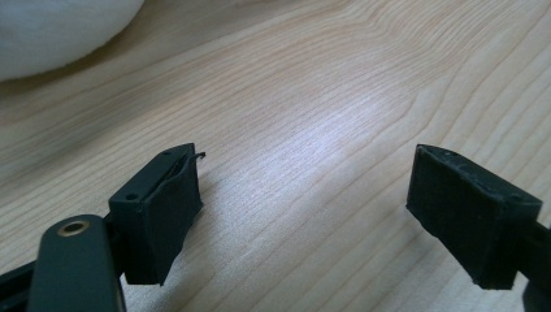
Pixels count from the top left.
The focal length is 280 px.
what depth is the spot at pixel (252, 43) at
13.6 cm.
what depth is the spot at pixel (358, 259) at
9.7 cm.
what depth is the spot at pixel (177, 99) at
12.1 cm.
what depth is the spot at pixel (166, 135) at
11.4 cm.
what depth is the spot at pixel (503, 65) at
13.8 cm.
what depth is the spot at pixel (493, 73) at
13.6 cm.
Compute the depth of the spot at pixel (485, 277) in camera coordinates.
6.5 cm.
